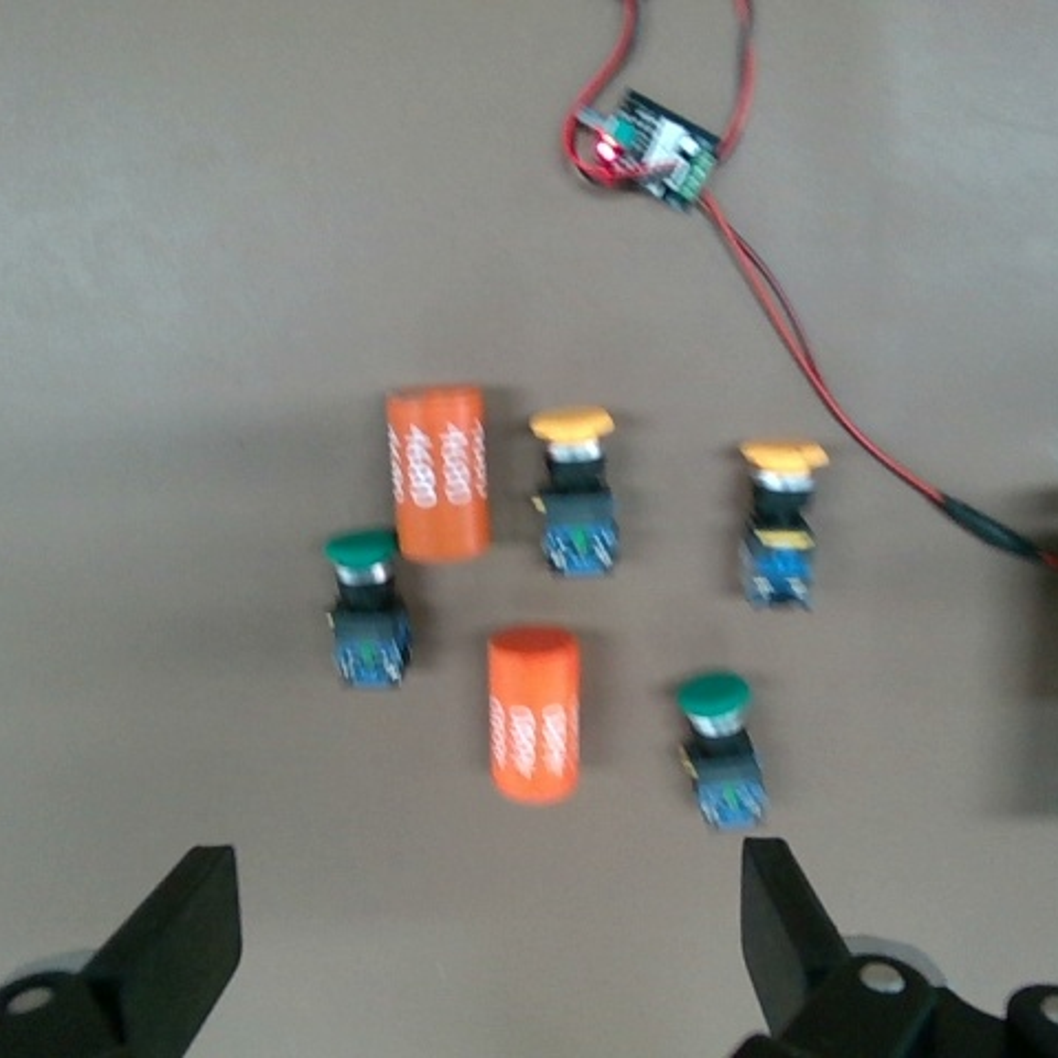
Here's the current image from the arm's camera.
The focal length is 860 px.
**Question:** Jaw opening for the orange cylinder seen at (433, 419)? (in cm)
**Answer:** 4.4 cm.

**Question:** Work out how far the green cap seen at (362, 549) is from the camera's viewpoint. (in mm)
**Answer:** 430 mm.

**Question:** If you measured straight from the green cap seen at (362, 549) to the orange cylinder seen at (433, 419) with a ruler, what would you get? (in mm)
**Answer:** 80 mm.

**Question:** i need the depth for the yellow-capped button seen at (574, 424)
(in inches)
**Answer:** 16.0 in.

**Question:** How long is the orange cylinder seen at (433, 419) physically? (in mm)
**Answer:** 83 mm.

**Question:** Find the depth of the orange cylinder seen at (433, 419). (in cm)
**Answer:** 39.7 cm.

